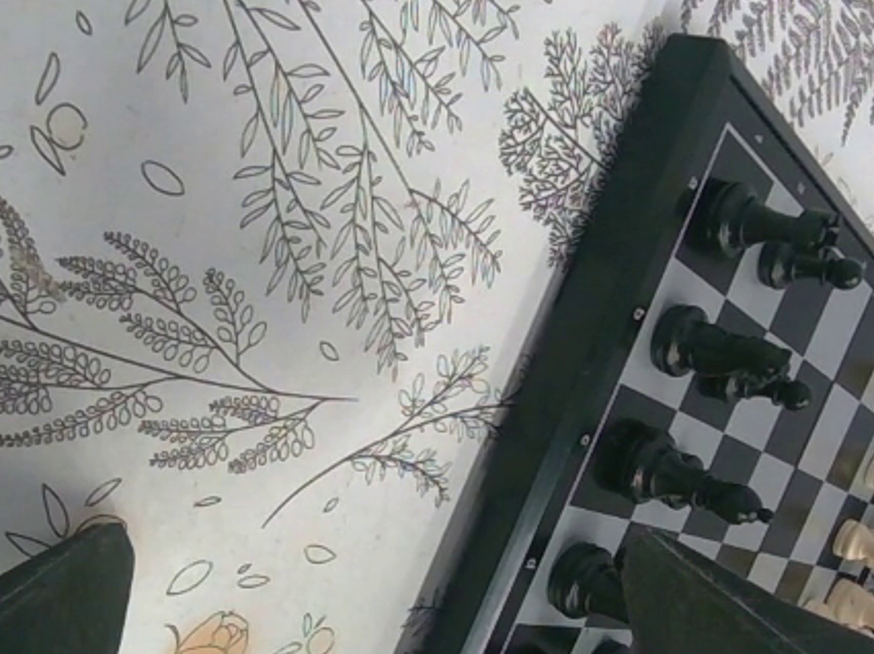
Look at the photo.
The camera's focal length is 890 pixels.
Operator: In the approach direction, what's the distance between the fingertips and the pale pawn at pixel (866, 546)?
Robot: 11.0cm
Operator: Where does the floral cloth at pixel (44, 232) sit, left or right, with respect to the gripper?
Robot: left
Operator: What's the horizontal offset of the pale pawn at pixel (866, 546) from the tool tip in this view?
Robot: 19.4cm to the right
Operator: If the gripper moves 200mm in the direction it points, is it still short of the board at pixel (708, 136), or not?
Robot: nope
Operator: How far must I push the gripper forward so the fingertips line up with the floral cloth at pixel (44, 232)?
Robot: 2.1cm
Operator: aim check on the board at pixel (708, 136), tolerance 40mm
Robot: nope
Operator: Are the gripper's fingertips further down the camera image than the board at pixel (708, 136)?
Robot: yep
